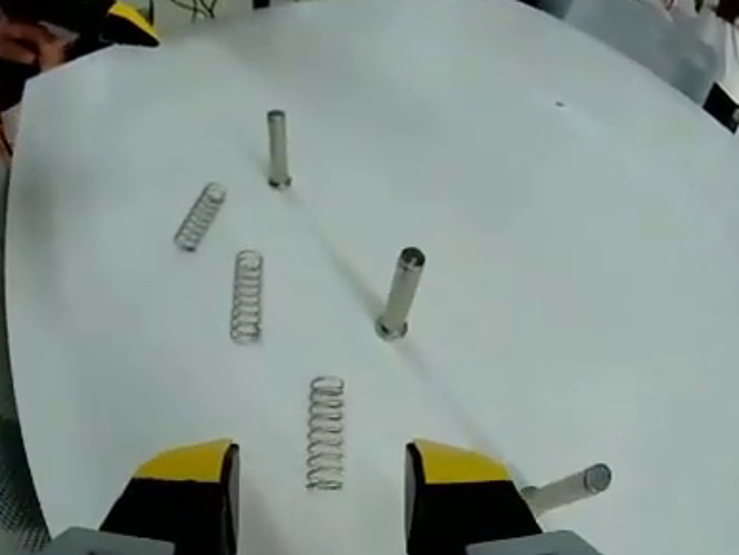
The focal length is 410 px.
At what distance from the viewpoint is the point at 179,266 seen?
21.9 cm

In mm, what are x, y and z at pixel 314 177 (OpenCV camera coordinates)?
(-38, -72, 283)

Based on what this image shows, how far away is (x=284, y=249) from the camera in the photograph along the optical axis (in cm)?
23.7

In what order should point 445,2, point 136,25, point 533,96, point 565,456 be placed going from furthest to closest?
point 445,2 → point 533,96 → point 136,25 → point 565,456

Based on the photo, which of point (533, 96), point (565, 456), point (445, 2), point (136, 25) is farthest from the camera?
point (445, 2)

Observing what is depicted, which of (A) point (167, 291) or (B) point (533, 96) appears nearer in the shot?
(A) point (167, 291)

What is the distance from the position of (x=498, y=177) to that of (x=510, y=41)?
454 mm

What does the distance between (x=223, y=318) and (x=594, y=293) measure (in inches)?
9.25

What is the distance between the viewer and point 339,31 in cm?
50.9

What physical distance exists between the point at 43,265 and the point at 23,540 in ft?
0.584

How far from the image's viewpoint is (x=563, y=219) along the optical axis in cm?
29.1

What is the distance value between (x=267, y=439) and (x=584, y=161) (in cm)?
37.3

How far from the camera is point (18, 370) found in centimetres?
15.9

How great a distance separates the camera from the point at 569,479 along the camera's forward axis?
13.0 cm

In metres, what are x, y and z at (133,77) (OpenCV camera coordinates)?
(-0.276, -0.244, 0.384)

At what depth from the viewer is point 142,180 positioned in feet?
0.867

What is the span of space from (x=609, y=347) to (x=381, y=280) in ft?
0.496

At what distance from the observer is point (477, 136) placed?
0.349 m

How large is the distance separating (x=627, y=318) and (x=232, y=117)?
355mm

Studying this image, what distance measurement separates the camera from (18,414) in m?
0.145

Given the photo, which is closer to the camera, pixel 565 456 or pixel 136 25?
pixel 565 456

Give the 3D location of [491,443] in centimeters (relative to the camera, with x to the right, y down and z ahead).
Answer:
(6.0, 7.9, 17.8)

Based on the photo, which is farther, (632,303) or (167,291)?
(632,303)
